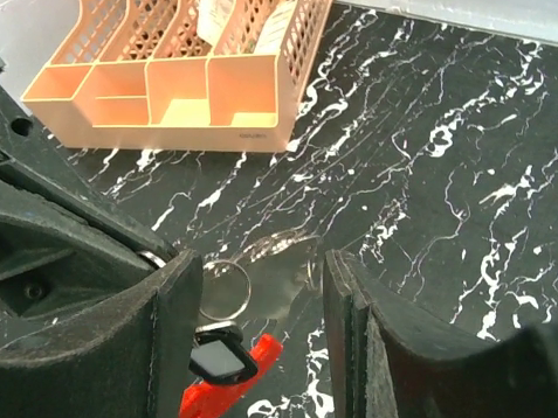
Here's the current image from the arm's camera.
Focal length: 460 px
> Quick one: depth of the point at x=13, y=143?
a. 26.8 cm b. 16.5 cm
b. 16.5 cm
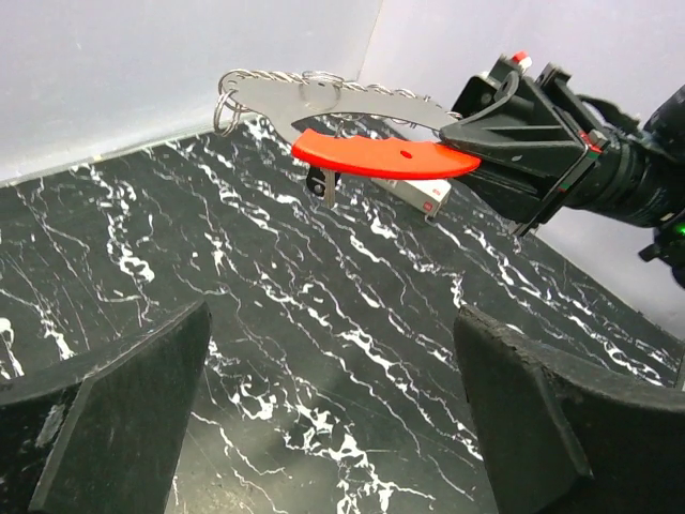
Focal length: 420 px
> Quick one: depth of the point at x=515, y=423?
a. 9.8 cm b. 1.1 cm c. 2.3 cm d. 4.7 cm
a. 9.8 cm
